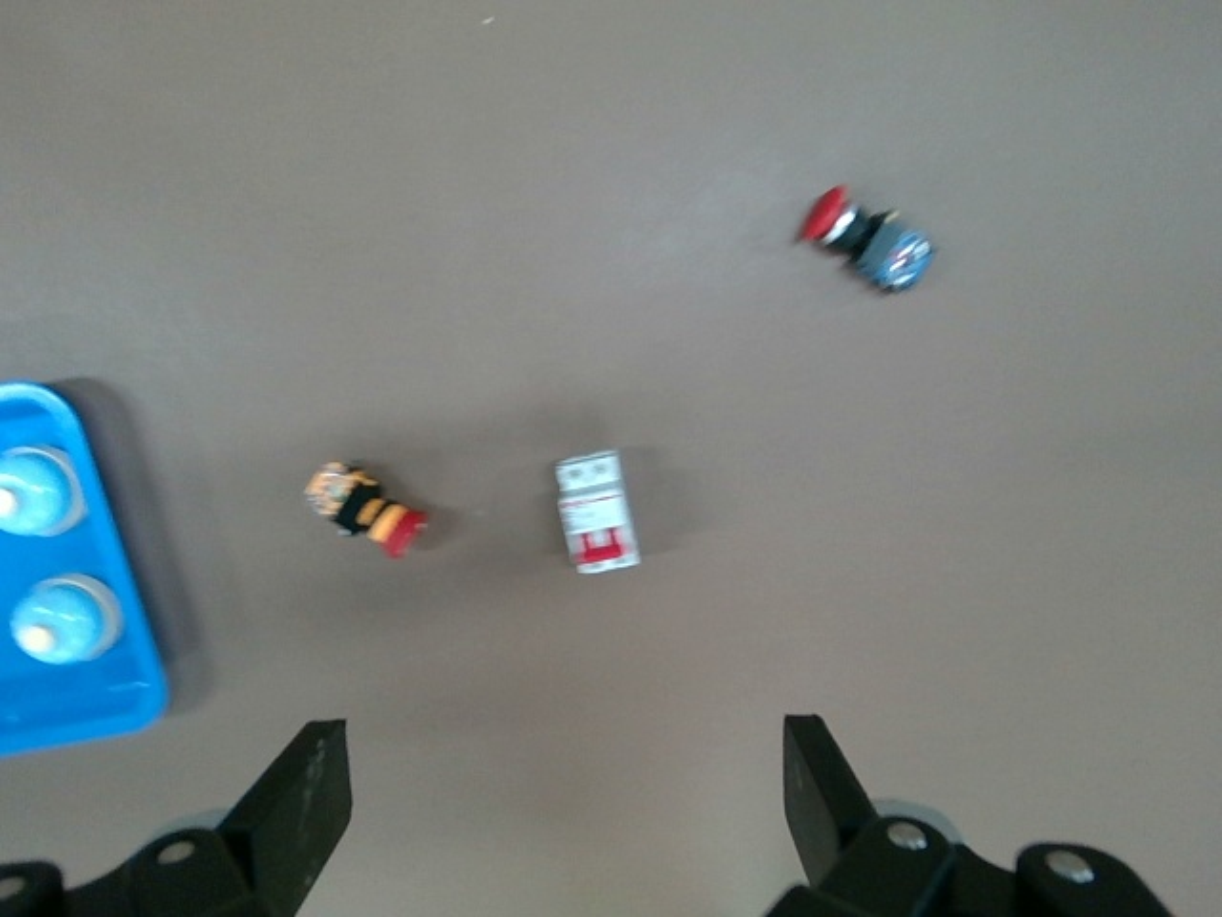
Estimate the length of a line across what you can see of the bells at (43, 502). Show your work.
Actual size ~ 6.2 cm
Edges: (43, 447), (43, 535)
Size in pixels = 535 - 447 = 88 px
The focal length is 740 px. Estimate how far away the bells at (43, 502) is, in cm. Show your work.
Depth = focal length * actual size / size in pixels = 740 * 6.2 / 88 = 52.1 cm
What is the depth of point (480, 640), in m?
0.559
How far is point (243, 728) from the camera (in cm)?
57.7
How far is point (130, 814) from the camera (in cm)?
59.4
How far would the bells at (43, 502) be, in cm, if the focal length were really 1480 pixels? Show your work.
Depth = focal length * actual size / size in pixels = 1480 * 6.2 / 88 = 104.3 cm
